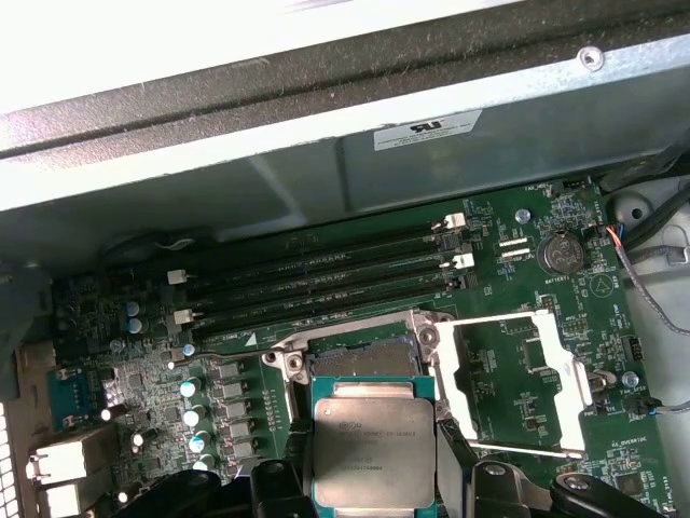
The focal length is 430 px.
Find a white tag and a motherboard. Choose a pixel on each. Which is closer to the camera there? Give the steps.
White tag: at (460, 123), depth ≈ 12.2 cm
Motherboard: at (195, 348), depth ≈ 22.8 cm
Depths: 12.2 < 22.8
Answer: white tag
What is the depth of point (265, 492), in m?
0.099
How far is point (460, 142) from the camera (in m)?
0.141
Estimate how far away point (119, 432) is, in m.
0.227
